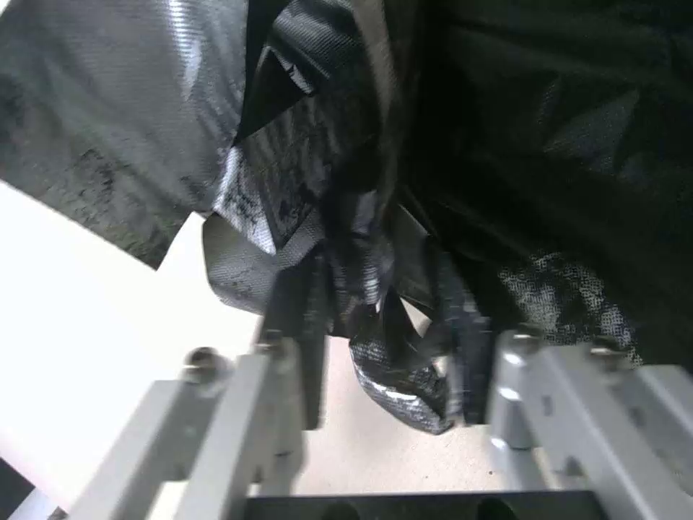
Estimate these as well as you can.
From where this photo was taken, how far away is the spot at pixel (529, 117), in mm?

Approximately 146 millimeters.

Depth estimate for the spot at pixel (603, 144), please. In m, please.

It's about 0.139 meters away.

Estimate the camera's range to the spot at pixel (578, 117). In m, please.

About 0.140 meters.

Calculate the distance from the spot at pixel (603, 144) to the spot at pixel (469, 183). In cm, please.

Somewhere around 5.3 centimeters.

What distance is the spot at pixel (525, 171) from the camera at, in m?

The camera is 0.152 meters from the spot at pixel (525, 171).

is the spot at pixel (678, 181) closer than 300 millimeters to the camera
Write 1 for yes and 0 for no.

1

